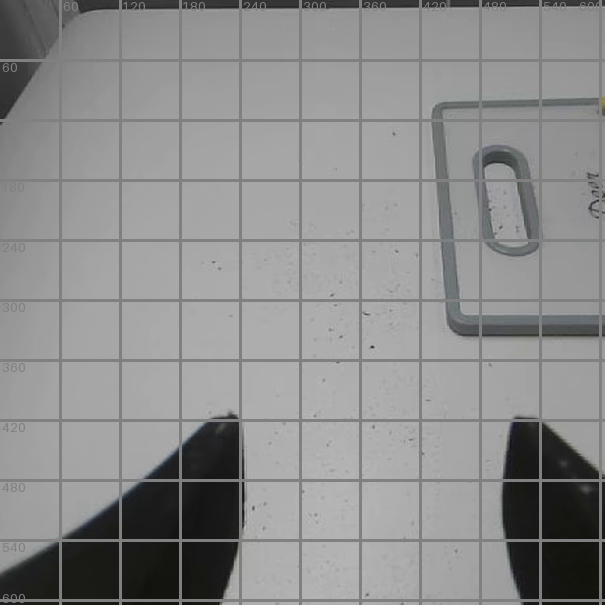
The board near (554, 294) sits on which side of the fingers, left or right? right
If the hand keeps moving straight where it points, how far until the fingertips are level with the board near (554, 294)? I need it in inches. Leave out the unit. 11.0
